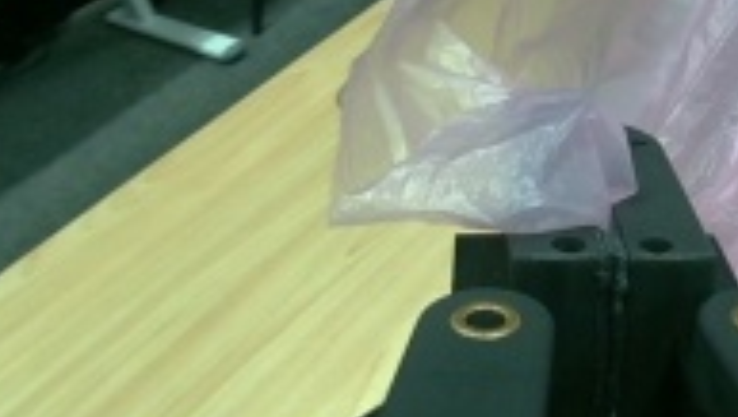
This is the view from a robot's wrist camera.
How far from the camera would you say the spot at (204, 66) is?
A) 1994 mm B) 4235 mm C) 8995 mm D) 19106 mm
A
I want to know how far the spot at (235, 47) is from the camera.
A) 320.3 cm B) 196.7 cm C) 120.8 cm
B
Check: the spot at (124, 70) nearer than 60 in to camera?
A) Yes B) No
B
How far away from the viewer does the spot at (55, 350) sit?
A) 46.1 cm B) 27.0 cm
A
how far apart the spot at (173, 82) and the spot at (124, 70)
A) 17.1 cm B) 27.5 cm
A
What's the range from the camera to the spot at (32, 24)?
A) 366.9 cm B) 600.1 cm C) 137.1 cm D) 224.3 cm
D
